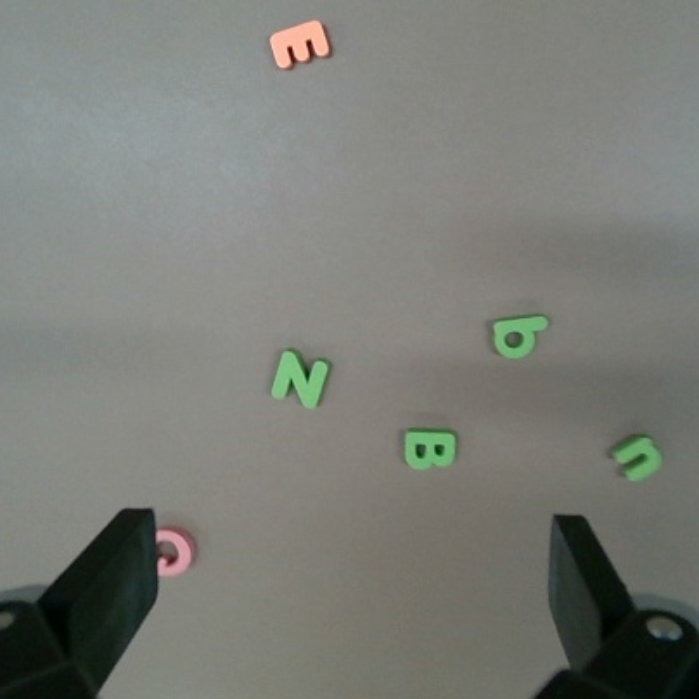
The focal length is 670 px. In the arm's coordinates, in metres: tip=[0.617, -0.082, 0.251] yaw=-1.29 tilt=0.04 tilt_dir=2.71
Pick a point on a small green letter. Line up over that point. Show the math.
Small green letter: at (293, 372)
Going straight down, the gripper lands at: (391, 342)
Error right in the picture ≈ -0.061 m
Error up in the picture ≈ -0.017 m
Picture right, in the arm's axes = (cos(yaw), sin(yaw)) = (cos(-1.29), sin(-1.29)) = (0.277, -0.961)
Picture up, in the arm's axes = (-sin(yaw), cos(yaw)) = (0.961, 0.277)
Move = error right × picture right + error up × picture up = -0.061 × (0.277, -0.961) + (-0.017) × (0.961, 0.277) = (-0.033, 0.054) m
Target = tip + move = (0.617, -0.082) + (-0.033, 0.054) = (0.584, -0.028) m
Distance to move = √((-0.033)² + 0.054²) = 0.063 m
Already lined up (within 0.02 m)? 0.063 ≥ 0.02, so no
